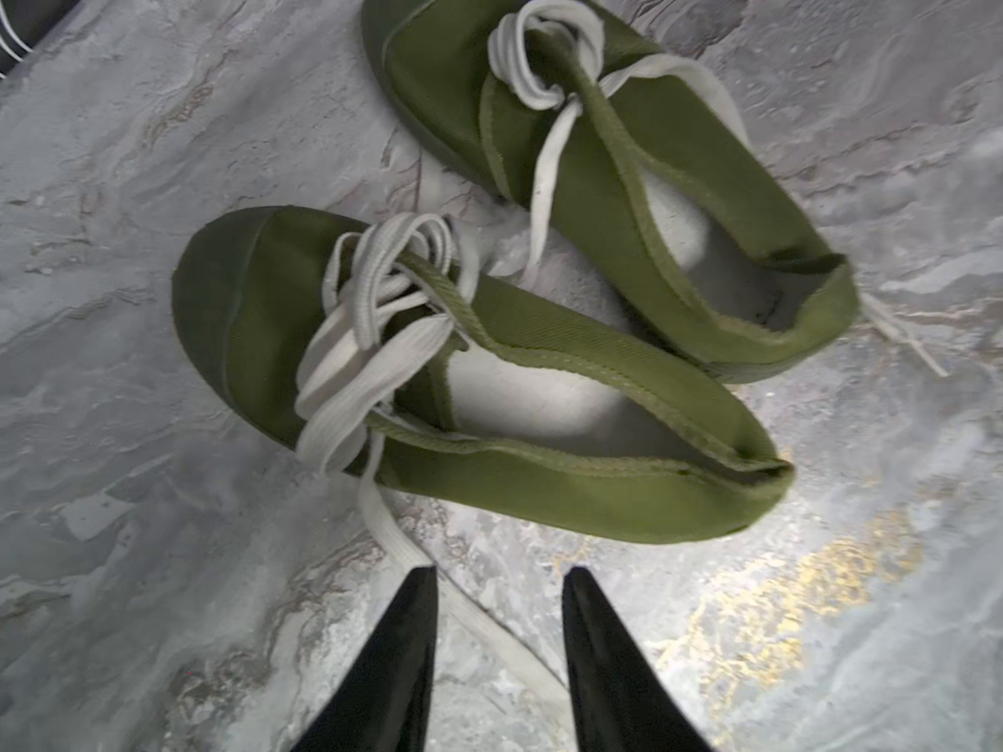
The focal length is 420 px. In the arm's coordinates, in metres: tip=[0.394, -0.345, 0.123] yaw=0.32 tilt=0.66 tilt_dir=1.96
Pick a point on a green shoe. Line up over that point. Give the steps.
Green shoe: at (618, 205)
Where the gripper would land: (515, 515)
Gap right in the picture ≈ 0.040 m
Gap up in the picture ≈ 0.111 m
Picture right, in the arm's axes = (cos(yaw), sin(yaw)) = (cos(0.32), sin(0.32)) = (0.949, 0.315)
Picture up, in the arm's axes = (-sin(yaw), cos(yaw)) = (-0.315, 0.949)
Move = gap right * picture right + gap up * picture up = 0.040 * (0.949, 0.315) + 0.111 * (-0.315, 0.949) = (0.003, 0.118) m
Goal = tip + move = (0.394, -0.345) + (0.003, 0.118) = (0.397, -0.227) m
Distance to move = sqrt(0.003^2 + 0.118^2) = 0.118 m
Lined up already (within 0.02 m)? 0.118 >= 0.02, so no
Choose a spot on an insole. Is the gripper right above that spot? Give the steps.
Insole: at (551, 408)
Where the gripper would land: (515, 515)
Gap right in the picture ≈ 0.018 m
Gap up in the picture ≈ 0.048 m
Picture right, in the arm's axes = (cos(yaw), sin(yaw)) = (cos(0.32), sin(0.32)) = (0.949, 0.315)
Picture up, in the arm's axes = (-sin(yaw), cos(yaw)) = (-0.315, 0.949)
Move = gap right * picture right + gap up * picture up = 0.018 * (0.949, 0.315) + 0.048 * (-0.315, 0.949) = (0.002, 0.051) m
Goal = tip + move = (0.394, -0.345) + (0.002, 0.051) = (0.396, -0.294) m
Distance to move = sqrt(0.002^2 + 0.051^2) = 0.051 m
Lined up (within 0.02 m)? 0.051 >= 0.02, so no
